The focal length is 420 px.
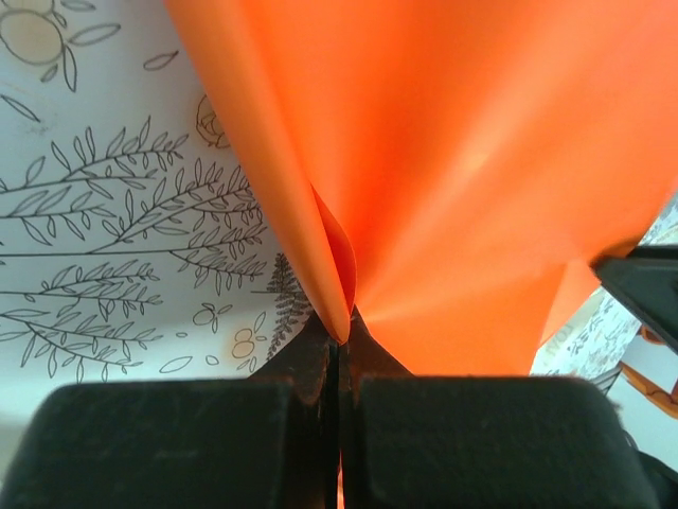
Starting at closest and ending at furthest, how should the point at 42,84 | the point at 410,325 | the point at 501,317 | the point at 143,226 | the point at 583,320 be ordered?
the point at 42,84 → the point at 143,226 → the point at 410,325 → the point at 501,317 → the point at 583,320

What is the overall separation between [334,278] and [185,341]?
0.06m

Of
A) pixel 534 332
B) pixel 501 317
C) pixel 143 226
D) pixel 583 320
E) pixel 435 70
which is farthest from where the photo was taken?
pixel 583 320

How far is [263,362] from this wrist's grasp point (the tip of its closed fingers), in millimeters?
40

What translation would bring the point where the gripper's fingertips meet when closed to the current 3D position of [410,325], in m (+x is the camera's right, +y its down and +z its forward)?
(0.031, 0.011, 0.030)

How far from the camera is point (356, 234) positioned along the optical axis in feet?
0.47

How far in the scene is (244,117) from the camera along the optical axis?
101mm

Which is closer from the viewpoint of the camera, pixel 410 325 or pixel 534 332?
pixel 410 325

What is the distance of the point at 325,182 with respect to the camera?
5.03 inches

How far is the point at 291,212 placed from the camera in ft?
0.37

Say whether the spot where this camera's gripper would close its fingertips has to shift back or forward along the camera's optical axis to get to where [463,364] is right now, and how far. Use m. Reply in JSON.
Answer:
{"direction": "forward", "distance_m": 0.065}

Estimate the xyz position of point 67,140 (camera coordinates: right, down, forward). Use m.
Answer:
(-0.060, -0.026, 0.093)

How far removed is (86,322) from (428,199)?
11.6cm

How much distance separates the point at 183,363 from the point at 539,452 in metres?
0.13

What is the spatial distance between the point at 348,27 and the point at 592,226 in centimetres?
17.5

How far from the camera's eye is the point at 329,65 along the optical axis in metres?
0.12

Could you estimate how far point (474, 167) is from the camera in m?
0.16

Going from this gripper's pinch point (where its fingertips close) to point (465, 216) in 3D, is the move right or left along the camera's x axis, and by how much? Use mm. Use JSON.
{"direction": "right", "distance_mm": 51}

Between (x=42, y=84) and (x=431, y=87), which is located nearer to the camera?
(x=42, y=84)

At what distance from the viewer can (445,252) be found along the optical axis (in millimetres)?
170

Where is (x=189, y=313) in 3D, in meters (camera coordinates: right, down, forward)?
(-0.047, 0.019, 0.133)

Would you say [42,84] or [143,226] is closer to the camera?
[42,84]

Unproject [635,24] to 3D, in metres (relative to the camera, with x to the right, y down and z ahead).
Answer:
(0.128, -0.098, 0.176)

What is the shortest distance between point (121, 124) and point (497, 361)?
0.705 feet

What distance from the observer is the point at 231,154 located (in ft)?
0.39

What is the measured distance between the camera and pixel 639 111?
20.0 cm

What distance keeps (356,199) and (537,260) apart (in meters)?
0.12
